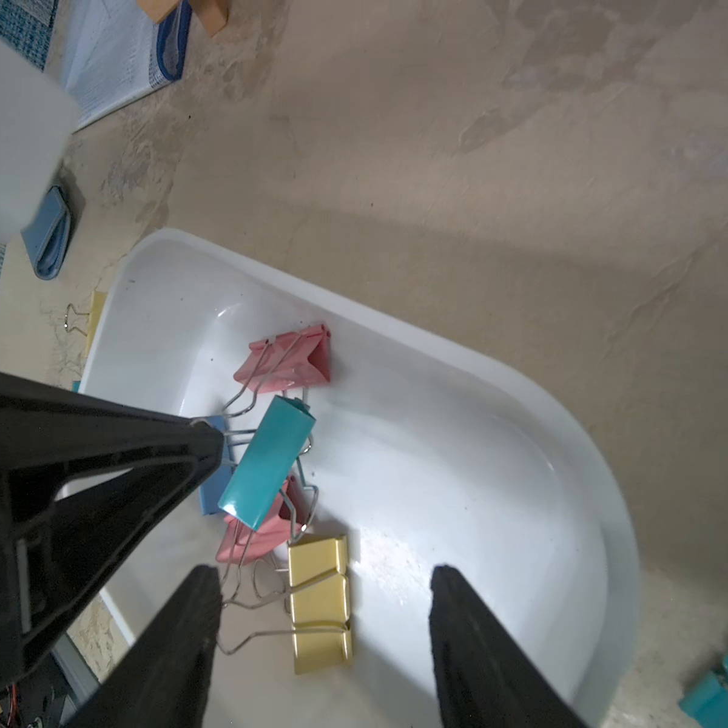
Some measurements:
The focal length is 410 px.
[request] Do you need to move left to be aligned with the pink binder clip @ (x=292, y=365)? Write 1 for yes and 0 for no.
[reply] 1
[request] Do you need to move left to be aligned with the blue clip @ (x=288, y=423)? Write 1 for yes and 0 for no.
[reply] 1
[request] Determine whether the gripper is lined up with the yellow clip @ (x=320, y=600) to a tolerance of 5 centimetres. Write 1 for yes and 0 for no.
[reply] 0
[request] Estimate depth: the pink binder clip @ (x=292, y=365).
[reply] It's about 20.4 centimetres away.
[request] Is the gripper going to be short of the yellow clip @ (x=320, y=600) even after moving 10 centimetres in the direction it points? Write 1 for yes and 0 for no.
[reply] 0
[request] Determine if the end effector, advanced 6 centimetres along its pointing direction, would still be short of the blue clip @ (x=288, y=423). Write 1 for yes and 0 for no.
[reply] 1
